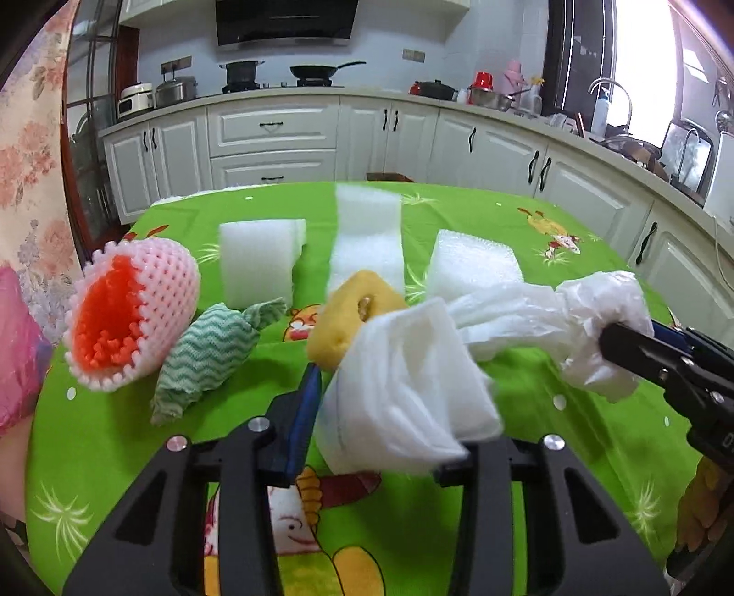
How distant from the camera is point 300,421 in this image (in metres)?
0.082

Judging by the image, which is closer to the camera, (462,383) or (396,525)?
(462,383)

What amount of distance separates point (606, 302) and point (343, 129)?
5.264 ft

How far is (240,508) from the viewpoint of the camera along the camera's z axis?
0.046 m

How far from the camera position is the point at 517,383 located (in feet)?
0.540

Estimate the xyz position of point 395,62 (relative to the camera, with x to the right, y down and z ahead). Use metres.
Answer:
(0.216, -1.756, 1.508)

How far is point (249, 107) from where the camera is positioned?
115.3cm

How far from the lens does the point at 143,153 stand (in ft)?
3.609

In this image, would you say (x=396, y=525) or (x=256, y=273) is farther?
(x=256, y=273)

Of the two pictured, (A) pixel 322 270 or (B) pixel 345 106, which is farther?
(B) pixel 345 106

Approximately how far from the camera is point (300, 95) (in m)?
1.181

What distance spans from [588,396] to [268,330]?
0.237m

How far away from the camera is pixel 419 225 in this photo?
318 millimetres

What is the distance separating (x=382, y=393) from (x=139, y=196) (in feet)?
6.483

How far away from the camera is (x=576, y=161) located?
615 millimetres

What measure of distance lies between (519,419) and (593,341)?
0.235ft

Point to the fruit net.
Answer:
(152,293)

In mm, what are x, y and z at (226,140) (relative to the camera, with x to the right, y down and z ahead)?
(-765, -890, 1238)
